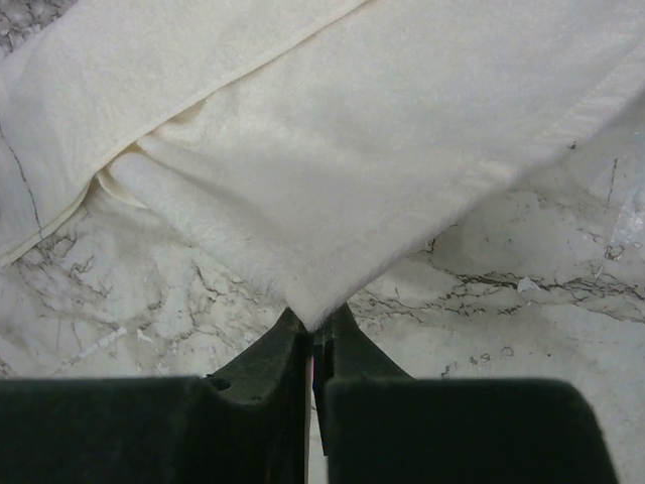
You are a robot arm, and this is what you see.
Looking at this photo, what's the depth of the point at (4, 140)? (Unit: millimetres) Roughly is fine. It's roughly 390 mm from the lens.
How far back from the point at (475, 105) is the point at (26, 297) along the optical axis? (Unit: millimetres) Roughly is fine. Roughly 168 mm.
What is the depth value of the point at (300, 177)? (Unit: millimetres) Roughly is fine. About 276 mm.
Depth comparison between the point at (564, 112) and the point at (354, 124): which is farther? The point at (354, 124), it's more distant.
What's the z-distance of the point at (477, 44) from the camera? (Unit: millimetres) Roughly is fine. About 228 mm.
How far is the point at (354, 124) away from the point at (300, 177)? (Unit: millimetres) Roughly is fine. It's about 47 mm.
